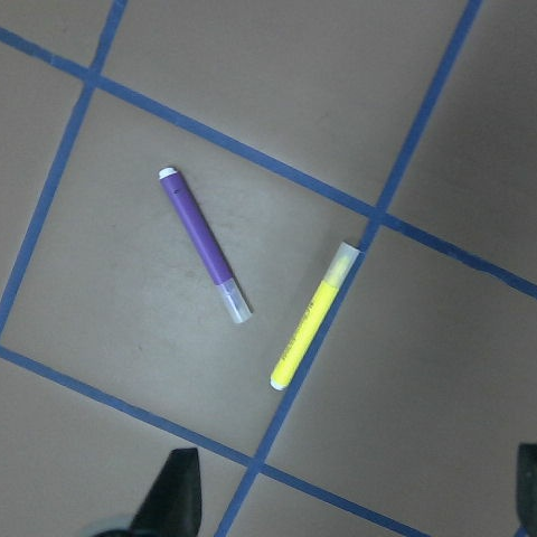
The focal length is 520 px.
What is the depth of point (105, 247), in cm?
40.8
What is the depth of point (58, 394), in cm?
43.2
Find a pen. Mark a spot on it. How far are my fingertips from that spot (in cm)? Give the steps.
Where the fingertips would meet: at (355, 456), depth ≈ 16.0 cm
Pen: at (173, 185), depth ≈ 39.3 cm
Forward = object depth - fingertip depth = 39.3 - 16.0 = 23.3 cm
Right of the fingertips ≈ -12.0 cm
Down from the fingertips ≈ -12.1 cm
Distance = √(forward² + right² + down²) = √(23.3² + (-12.0)² + (-12.1)²) = 28.9 cm
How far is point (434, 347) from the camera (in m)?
0.43
